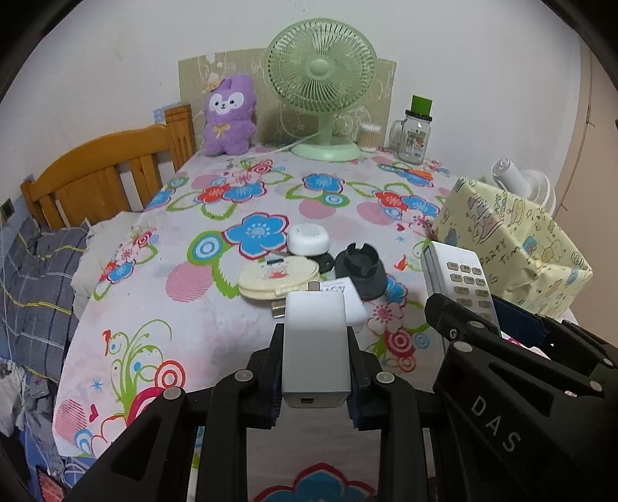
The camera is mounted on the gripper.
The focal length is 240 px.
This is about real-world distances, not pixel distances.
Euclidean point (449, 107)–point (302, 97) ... 520 millimetres
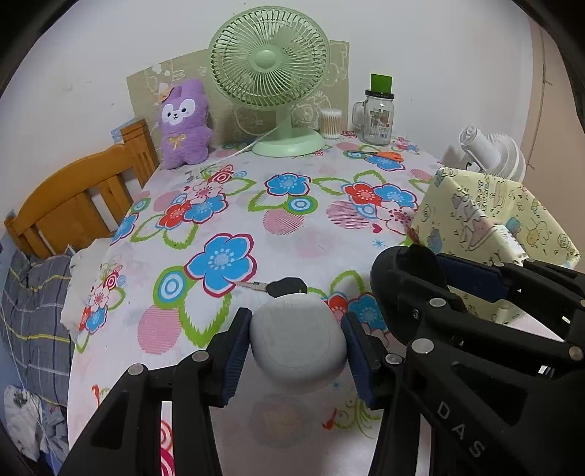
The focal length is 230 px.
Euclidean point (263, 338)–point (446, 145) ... 943 millimetres
